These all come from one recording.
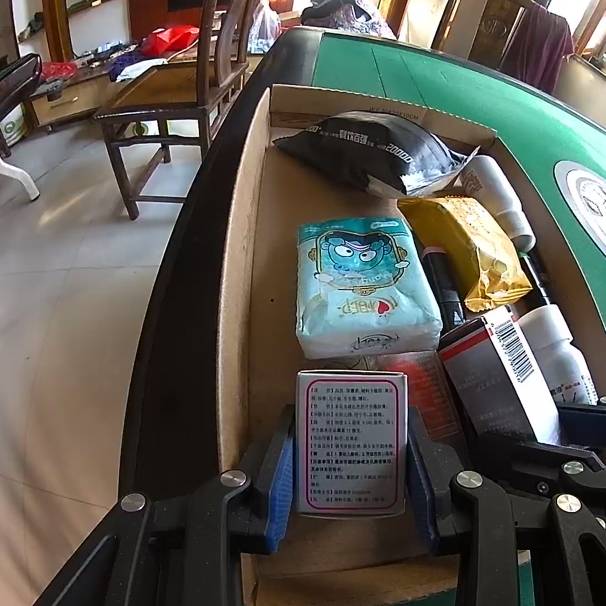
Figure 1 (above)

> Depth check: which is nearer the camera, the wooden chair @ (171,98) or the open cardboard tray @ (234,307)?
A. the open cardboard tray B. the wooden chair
A
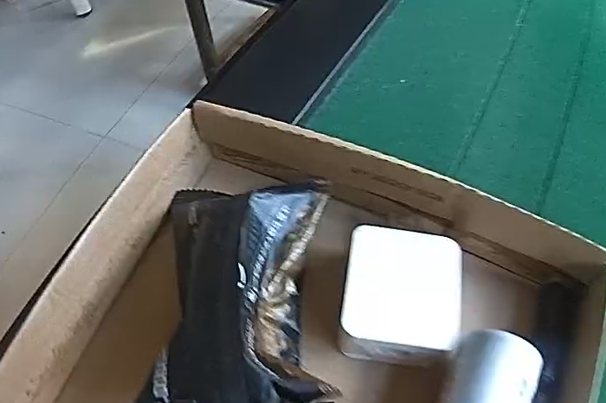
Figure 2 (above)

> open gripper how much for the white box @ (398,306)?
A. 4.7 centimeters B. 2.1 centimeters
A
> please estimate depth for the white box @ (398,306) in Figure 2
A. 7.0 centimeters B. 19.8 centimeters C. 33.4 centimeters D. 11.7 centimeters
B
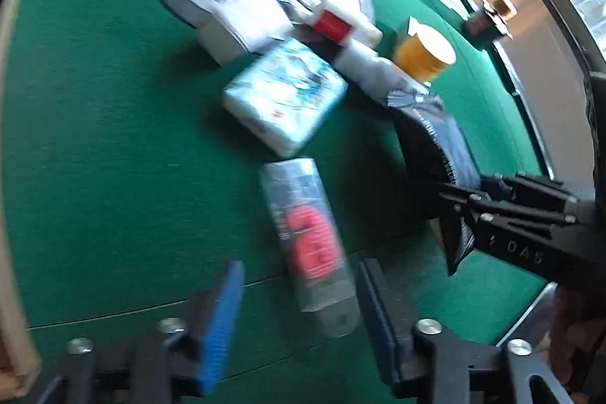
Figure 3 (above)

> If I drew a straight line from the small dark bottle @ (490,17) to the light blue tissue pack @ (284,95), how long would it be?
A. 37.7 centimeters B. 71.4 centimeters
A
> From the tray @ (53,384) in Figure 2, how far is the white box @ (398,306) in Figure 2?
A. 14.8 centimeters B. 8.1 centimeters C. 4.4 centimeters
A
